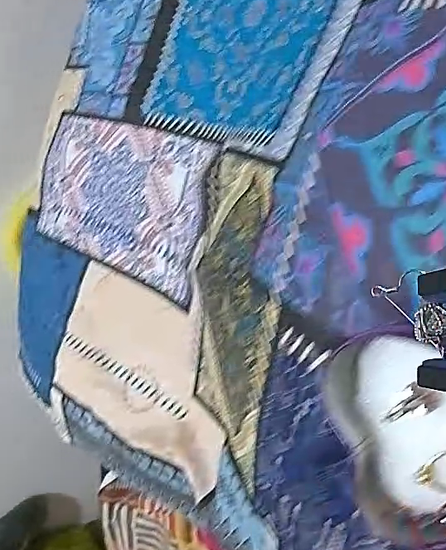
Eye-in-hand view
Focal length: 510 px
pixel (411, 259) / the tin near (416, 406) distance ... 66 millimetres
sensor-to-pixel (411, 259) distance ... 218 millimetres
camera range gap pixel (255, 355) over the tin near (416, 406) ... 114 millimetres
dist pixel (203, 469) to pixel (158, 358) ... 137 millimetres
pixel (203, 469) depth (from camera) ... 456 millimetres
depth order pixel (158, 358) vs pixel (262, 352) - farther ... Pixel (158, 358)
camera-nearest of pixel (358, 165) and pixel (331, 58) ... Pixel (358, 165)
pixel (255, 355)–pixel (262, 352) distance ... 13 millimetres
